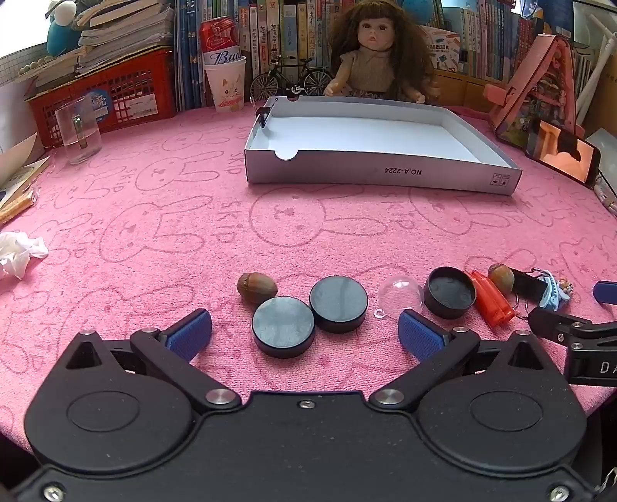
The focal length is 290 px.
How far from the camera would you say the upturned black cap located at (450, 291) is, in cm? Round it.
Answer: 16 cm
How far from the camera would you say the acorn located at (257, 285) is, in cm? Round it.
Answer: 16 cm
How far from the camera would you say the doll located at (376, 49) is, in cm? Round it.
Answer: 41 cm
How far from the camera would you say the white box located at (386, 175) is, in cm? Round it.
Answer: 26 cm
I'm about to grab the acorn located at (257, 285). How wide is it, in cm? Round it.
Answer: 2 cm
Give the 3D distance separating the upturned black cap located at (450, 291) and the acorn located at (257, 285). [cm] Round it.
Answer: 12 cm
